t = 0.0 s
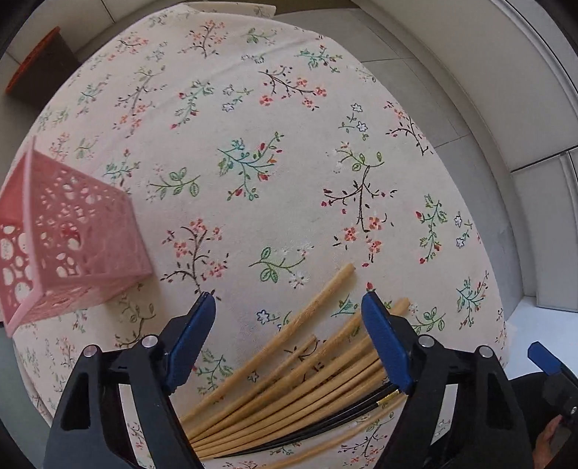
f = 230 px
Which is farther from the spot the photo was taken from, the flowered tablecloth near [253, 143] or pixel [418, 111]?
Looking at the flowered tablecloth near [253, 143] and pixel [418, 111], the one further back is pixel [418, 111].
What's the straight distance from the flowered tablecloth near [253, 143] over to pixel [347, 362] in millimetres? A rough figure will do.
In the real scene, the flowered tablecloth near [253, 143] and pixel [347, 362] are separated by 168 millimetres, point to point.
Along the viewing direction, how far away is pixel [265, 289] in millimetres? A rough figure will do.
Pixel [265, 289] sits 144 millimetres from the camera.
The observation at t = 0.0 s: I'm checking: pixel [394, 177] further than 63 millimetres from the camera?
yes
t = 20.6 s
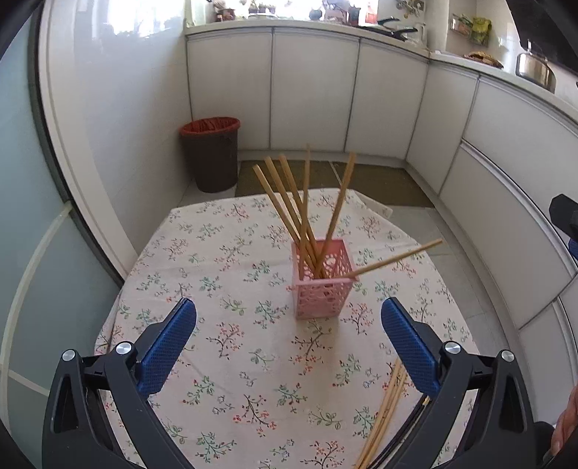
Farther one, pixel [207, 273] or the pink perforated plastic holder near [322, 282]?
Measured from the camera, the farther of pixel [207, 273] and the pink perforated plastic holder near [322, 282] is pixel [207, 273].
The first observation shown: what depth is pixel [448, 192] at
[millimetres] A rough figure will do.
The camera depth at pixel [448, 192] is 158 millimetres.
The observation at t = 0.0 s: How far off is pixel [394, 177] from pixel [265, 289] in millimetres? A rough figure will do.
From pixel [265, 289] to pixel [394, 177] it is 123 millimetres.
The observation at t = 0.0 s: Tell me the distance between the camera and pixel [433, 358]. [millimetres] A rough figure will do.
Looking through the camera, pixel [433, 358] is about 59 millimetres away.
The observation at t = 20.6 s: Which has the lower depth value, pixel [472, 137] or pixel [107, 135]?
From the camera's viewpoint, the closer of pixel [472, 137] and pixel [107, 135] is pixel [107, 135].
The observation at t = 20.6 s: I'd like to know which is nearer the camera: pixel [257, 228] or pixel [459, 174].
Between pixel [257, 228] and pixel [459, 174], the one closer to the camera is pixel [257, 228].
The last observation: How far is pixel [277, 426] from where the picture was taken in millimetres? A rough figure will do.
The distance from the camera to pixel [277, 426] comes out to 210 millimetres.
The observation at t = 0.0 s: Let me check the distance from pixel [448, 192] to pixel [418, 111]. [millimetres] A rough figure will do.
The actual distance between pixel [448, 192] and pixel [418, 111] is close to 461 millimetres.
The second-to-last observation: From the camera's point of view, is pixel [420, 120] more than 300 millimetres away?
yes
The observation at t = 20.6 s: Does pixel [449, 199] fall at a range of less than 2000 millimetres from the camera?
yes
